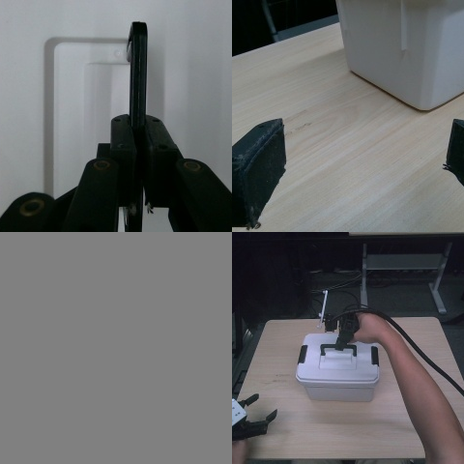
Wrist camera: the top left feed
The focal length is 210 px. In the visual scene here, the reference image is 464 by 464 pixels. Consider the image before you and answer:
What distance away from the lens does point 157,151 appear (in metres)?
0.07

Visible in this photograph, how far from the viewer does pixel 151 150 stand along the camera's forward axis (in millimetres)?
77

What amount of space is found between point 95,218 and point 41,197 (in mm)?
17

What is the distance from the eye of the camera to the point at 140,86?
0.297 ft

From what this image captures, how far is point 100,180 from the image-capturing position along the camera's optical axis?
0.208ft

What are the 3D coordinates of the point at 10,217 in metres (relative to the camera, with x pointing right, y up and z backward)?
(-0.026, -0.025, -0.051)

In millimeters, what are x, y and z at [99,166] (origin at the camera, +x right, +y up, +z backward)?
(-6, -17, -71)

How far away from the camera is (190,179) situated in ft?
0.21

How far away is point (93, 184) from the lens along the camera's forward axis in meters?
0.06

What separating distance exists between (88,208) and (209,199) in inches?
1.25

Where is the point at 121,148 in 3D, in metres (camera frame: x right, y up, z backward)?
(0.002, -0.012, -0.076)

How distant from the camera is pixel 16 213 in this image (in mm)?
52

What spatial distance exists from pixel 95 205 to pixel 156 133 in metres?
0.04

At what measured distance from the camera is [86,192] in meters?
0.06

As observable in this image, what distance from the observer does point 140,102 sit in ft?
0.30
